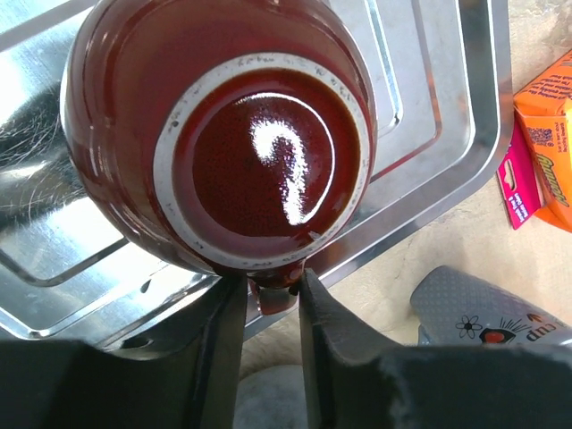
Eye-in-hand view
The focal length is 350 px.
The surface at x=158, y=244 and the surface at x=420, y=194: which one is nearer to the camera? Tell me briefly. I'd say the surface at x=158, y=244.
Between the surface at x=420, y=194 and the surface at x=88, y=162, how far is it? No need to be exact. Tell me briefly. About 18 centimetres apart.
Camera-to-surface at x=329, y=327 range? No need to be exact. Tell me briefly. Depth: 8 centimetres.
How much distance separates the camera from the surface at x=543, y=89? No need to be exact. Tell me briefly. The depth is 20 centimetres.
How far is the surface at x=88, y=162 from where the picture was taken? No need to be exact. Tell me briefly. It's roughly 10 centimetres from the lens.
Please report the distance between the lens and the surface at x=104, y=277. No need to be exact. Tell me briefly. Around 17 centimetres.
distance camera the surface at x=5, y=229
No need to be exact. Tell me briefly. Somewhere near 14 centimetres.
